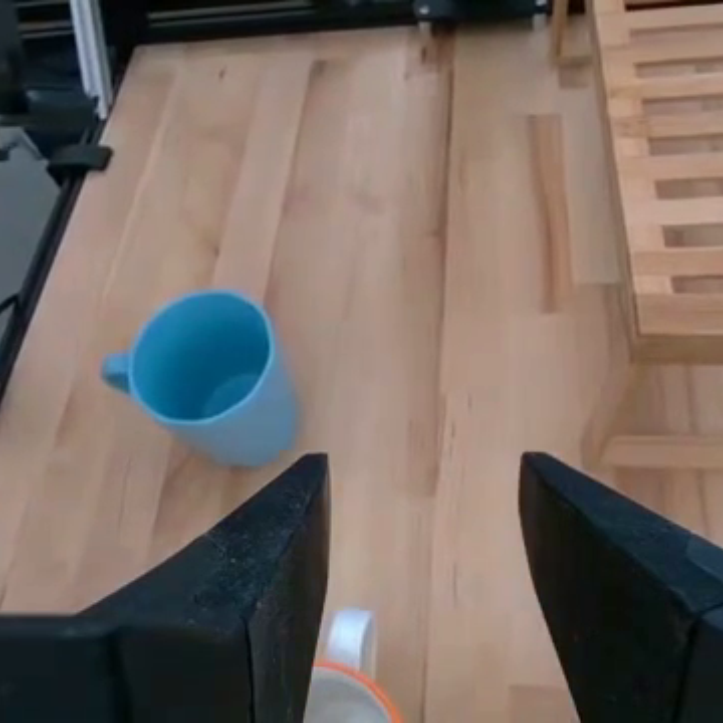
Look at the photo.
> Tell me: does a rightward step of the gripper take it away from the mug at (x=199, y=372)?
yes
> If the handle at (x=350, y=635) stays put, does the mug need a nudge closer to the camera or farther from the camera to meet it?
closer
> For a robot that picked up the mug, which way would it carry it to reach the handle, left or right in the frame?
right
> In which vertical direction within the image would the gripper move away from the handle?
up
